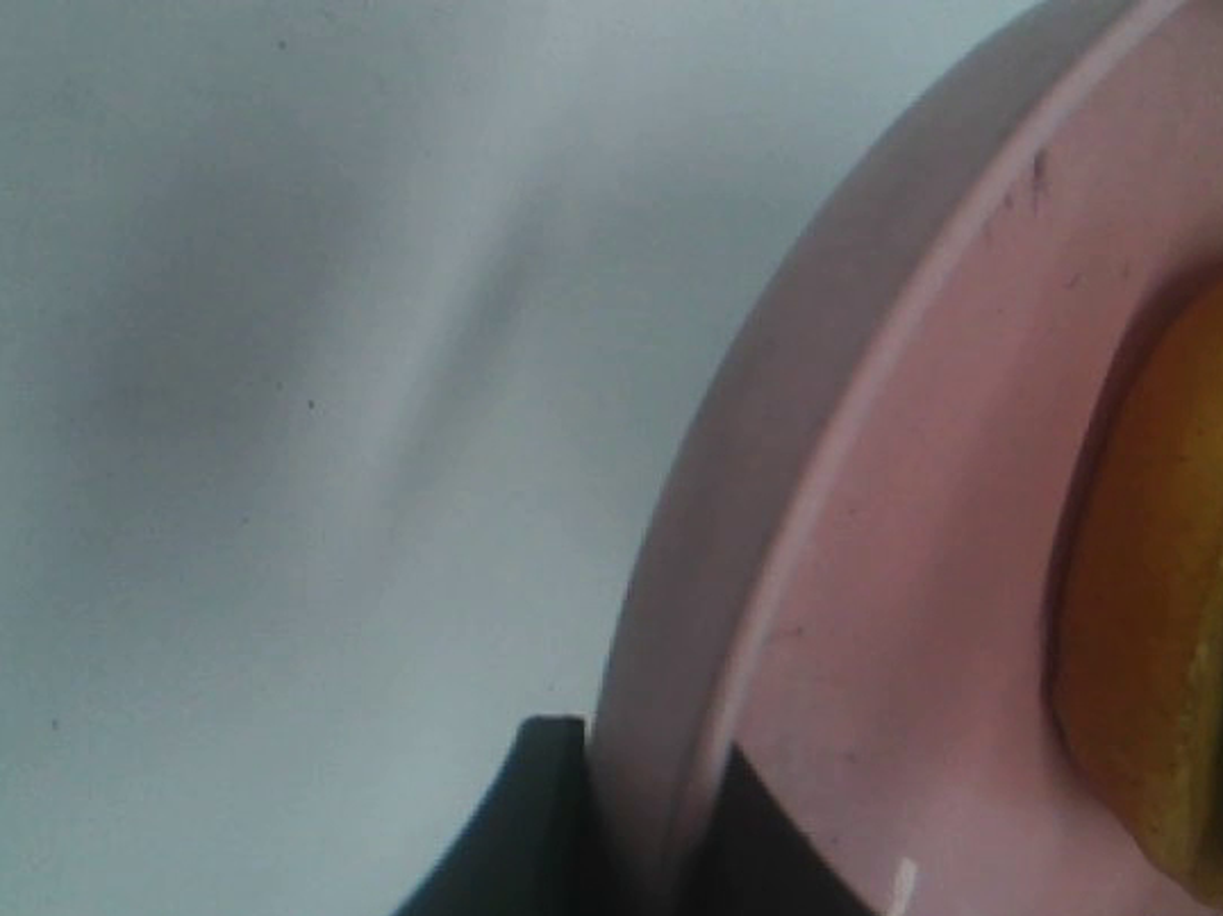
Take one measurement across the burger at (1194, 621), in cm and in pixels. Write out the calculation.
Actual span ≈ 7.7 cm
Endpoints: (1194, 298), (1194, 894)
Apparent span = 894 - 298 = 596 px
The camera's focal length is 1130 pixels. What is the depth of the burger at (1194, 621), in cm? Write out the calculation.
Distance from the camera = focal length * actual span / apparent span = 1130 * 7.7 / 596 = 14.6 cm
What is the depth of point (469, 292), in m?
0.25
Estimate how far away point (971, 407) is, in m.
0.13
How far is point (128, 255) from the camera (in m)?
0.20
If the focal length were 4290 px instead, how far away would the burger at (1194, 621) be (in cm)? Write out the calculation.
Distance from the camera = focal length * actual span / apparent span = 4290 * 7.7 / 596 = 55.4 cm
